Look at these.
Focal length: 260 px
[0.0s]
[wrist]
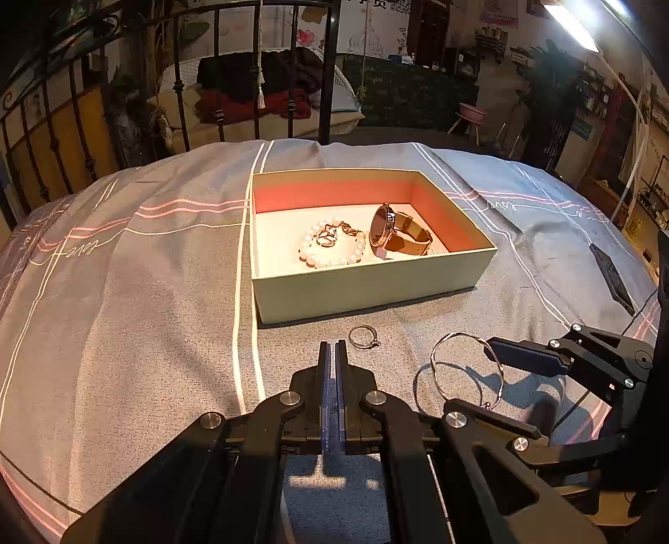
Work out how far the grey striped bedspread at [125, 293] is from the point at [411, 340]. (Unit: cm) I get 23.9 centimetres.
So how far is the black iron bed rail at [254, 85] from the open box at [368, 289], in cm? Estimated: 73.2 centimetres.
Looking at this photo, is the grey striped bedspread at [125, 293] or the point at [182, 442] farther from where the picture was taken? Farther: the grey striped bedspread at [125, 293]
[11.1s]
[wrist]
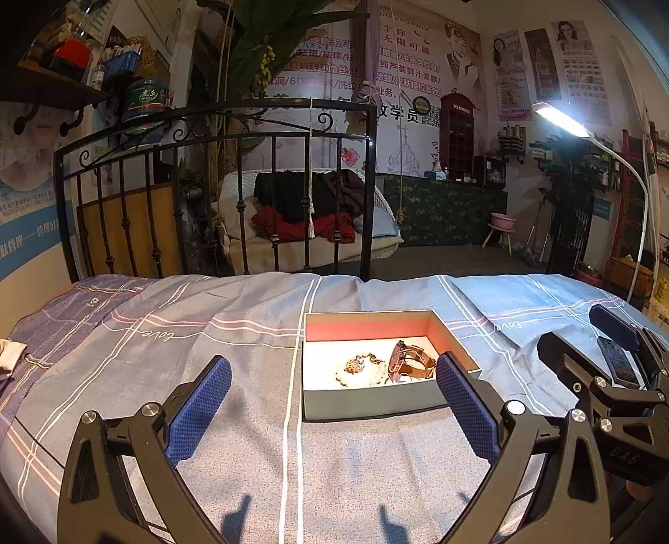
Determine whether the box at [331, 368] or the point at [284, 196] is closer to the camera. the box at [331, 368]
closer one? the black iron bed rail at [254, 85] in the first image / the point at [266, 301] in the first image The point at [266, 301] in the first image is closest.
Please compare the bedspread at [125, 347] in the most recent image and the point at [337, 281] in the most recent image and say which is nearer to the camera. The bedspread at [125, 347] in the most recent image, by the look of it.
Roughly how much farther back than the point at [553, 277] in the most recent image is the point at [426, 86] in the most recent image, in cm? 171.9 centimetres behind.
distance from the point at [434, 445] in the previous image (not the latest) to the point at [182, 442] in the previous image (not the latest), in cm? roughly 7.3 centimetres
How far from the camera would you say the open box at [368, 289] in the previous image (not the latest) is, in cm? Looks like 17.5 centimetres.
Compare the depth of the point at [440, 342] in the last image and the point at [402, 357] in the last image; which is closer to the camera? It looks like the point at [402, 357] in the last image is nearer.
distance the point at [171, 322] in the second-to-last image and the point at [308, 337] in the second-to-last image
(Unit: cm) I'd say 10.2 centimetres.
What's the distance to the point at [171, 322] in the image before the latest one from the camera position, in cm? It's about 15.9 centimetres away.
